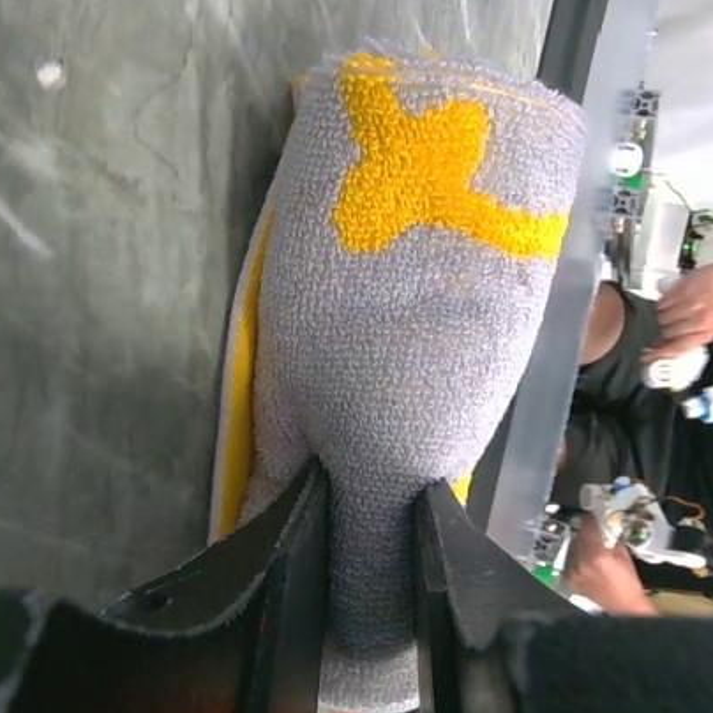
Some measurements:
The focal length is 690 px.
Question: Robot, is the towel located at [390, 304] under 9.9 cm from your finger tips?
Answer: yes

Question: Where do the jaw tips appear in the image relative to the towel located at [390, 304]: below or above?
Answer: below

